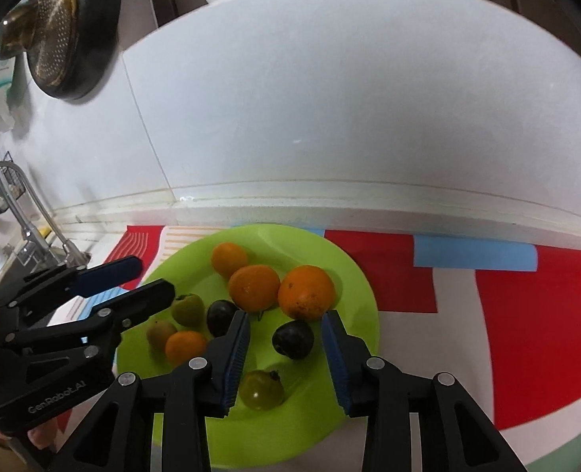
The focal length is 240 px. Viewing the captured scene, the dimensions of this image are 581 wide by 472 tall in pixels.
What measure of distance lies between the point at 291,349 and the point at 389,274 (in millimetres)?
110

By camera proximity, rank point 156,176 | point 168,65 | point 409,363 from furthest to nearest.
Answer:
point 156,176, point 168,65, point 409,363

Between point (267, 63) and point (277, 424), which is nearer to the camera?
point (277, 424)

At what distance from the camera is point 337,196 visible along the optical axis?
0.224 m

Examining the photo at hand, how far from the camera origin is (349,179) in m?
0.214

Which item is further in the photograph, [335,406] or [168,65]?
[168,65]

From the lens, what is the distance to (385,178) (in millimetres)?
204

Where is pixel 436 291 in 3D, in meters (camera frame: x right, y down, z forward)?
(0.126, 0.046, 0.179)

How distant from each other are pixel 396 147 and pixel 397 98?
0.138 feet

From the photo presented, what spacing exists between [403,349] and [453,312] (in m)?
0.057

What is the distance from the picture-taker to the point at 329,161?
207 millimetres

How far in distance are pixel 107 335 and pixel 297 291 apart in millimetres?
119

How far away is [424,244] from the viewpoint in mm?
202

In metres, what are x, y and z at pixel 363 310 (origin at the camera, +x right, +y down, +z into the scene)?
(0.051, 0.052, 0.160)

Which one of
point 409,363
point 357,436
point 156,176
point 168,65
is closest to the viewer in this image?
point 357,436

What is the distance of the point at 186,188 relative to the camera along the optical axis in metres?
0.268

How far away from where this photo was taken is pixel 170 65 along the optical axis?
0.542 feet

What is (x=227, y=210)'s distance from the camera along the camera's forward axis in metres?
0.255

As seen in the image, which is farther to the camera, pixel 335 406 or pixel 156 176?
pixel 156 176

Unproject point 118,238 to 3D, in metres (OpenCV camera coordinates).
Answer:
(-0.282, 0.000, 0.330)

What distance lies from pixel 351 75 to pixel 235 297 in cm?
19.0

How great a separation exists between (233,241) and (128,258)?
0.111m

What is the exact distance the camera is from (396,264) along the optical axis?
0.660 feet
